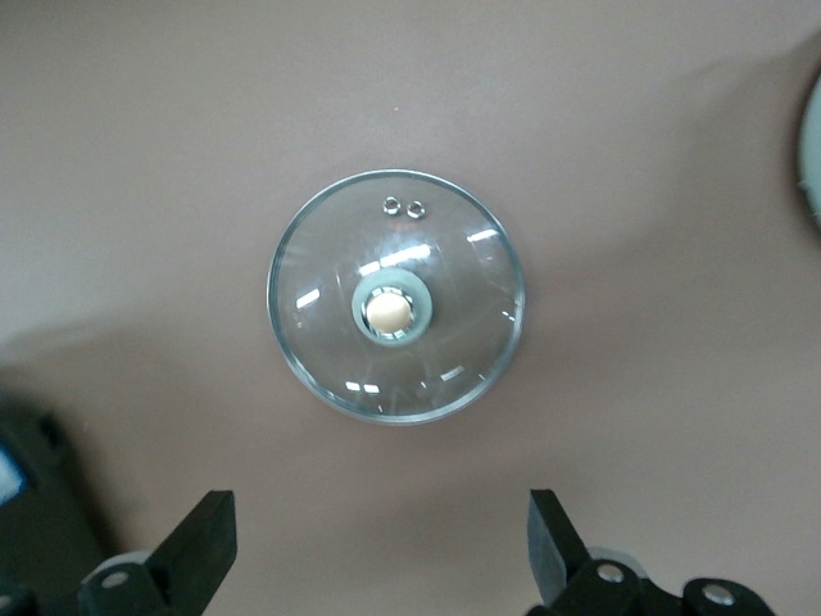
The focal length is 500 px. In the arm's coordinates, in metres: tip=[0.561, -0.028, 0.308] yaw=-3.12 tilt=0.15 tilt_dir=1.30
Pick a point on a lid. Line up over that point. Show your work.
Lid: at (398, 281)
Going straight down, the gripper lands at: (416, 310)
Error right in the image ≈ -0.016 m
Error up in the image ≈ 0.024 m
Image right, in the arm's axes = (cos(yaw), sin(yaw)) = (cos(-3.12), sin(-3.12)) = (-1.000, -0.022)
Image up, in the arm's axes = (-sin(yaw), cos(yaw)) = (0.022, -1.000)
Move = error right · image right + error up · image up = -0.016 · (-1.000, -0.022) + 0.024 · (0.022, -1.000) = (0.017, -0.024) m
New position = tip + move = (0.561, -0.028) + (0.017, -0.024) = (0.578, -0.052) m
Length of the move = √(0.017² + (-0.024)²) = 0.029 m
Lined up already (within 0.02 m)? 0.029 ≥ 0.02, so no
